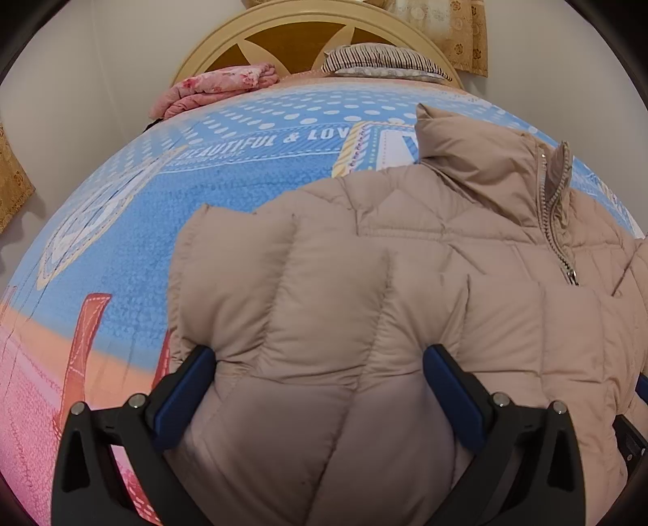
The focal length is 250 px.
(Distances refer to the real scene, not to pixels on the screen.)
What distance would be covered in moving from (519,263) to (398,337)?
4.26 inches

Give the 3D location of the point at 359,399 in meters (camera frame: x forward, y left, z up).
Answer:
(0.086, -0.016, -0.048)

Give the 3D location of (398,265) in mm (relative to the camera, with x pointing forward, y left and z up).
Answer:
(110, -37, 5)

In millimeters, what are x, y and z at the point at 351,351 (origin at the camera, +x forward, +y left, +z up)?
(95, -14, -31)

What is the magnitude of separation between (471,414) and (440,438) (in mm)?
30

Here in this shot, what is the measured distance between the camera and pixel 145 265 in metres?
0.17

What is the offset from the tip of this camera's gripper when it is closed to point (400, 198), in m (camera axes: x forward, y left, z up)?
(0.032, -0.059, 0.089)

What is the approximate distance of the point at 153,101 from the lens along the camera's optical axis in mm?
1157

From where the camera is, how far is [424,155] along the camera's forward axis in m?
0.20

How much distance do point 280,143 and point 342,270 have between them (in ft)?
0.92

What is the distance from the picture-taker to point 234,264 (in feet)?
0.33

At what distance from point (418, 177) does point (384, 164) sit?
2.87 inches

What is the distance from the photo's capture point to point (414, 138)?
0.971 feet

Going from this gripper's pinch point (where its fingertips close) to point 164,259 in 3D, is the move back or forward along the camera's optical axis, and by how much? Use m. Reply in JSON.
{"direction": "forward", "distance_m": 0.045}

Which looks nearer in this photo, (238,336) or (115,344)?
(238,336)

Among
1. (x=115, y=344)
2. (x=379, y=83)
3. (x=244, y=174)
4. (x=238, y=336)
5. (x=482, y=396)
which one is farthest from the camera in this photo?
(x=379, y=83)

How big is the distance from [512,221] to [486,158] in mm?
54

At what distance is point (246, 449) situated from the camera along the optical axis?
72mm

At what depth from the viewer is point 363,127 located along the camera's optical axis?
13.00 inches

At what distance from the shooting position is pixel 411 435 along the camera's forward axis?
83mm

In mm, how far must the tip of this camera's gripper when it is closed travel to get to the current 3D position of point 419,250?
76

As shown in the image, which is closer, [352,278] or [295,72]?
[352,278]

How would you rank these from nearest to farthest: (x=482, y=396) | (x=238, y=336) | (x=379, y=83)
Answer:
(x=482, y=396) < (x=238, y=336) < (x=379, y=83)

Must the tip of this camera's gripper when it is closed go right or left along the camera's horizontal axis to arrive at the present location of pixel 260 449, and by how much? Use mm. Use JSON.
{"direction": "left", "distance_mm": 21}

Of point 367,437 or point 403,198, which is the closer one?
point 367,437

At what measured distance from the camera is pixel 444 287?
0.362 feet

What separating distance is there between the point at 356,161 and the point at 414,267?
18.2 cm
